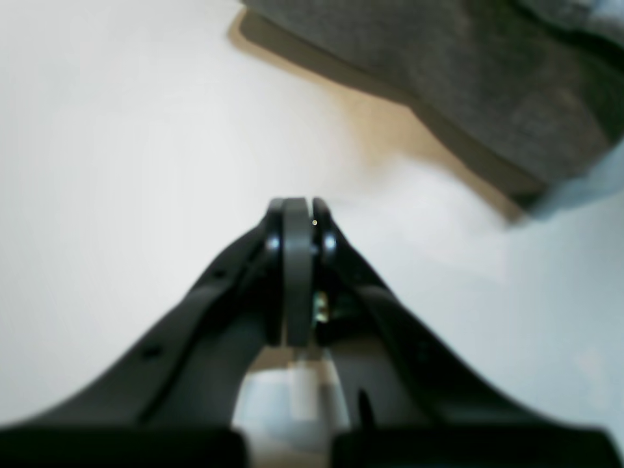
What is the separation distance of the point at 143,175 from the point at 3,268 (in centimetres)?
6.6

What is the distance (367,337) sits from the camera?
2.85 inches

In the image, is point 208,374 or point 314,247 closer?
point 208,374

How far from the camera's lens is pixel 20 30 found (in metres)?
0.13

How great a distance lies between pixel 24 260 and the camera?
0.416 ft

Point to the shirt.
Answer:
[489,84]

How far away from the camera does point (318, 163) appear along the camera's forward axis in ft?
0.41

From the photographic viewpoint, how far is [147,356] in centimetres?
6.0

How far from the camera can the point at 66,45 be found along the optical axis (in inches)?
5.09

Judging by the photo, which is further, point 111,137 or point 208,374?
point 111,137

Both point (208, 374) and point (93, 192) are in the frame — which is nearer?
point (208, 374)

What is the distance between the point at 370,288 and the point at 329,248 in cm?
1.7

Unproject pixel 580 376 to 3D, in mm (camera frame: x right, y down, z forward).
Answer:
(82, 43, 110)

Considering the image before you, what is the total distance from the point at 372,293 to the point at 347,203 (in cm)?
4.9

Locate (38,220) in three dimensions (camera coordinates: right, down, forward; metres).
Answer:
(-0.103, -0.005, 0.127)

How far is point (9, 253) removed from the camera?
127 mm

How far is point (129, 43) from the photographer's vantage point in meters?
0.13
